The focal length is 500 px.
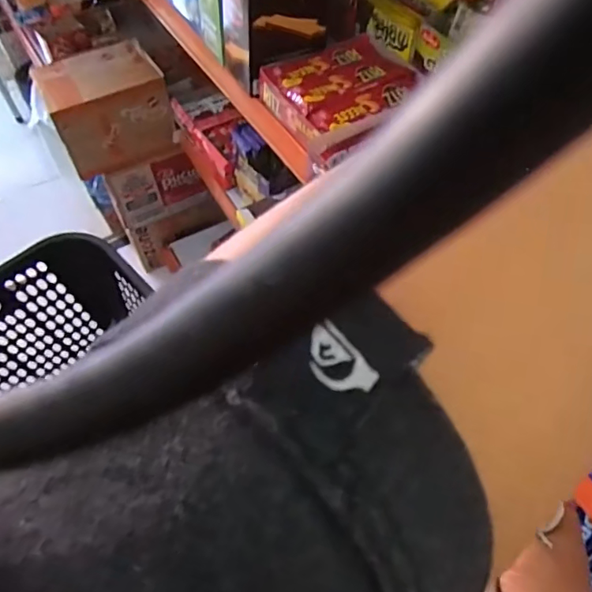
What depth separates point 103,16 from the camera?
4.674 feet

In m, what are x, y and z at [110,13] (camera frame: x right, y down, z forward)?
(-0.546, -0.830, 1.424)

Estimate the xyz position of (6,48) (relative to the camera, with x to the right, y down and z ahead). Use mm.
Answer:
(-1288, -1105, 2191)

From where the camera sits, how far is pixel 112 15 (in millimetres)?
1409

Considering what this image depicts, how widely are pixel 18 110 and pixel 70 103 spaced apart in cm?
143.2

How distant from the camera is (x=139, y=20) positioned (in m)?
1.428

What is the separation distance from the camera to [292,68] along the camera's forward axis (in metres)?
0.632

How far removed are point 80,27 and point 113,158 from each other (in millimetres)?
437

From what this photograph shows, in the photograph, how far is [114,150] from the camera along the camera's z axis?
123.3 centimetres

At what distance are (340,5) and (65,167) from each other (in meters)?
1.711

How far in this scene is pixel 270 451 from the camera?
104 mm

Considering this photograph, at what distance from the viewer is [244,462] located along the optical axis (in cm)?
10.1

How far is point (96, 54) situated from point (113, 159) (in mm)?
251

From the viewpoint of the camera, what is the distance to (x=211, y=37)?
72.7 cm

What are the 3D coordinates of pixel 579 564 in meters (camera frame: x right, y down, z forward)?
(0.162, 0.153, 0.293)

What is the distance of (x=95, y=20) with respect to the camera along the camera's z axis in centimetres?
141.4

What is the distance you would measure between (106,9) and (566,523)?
1.649 m
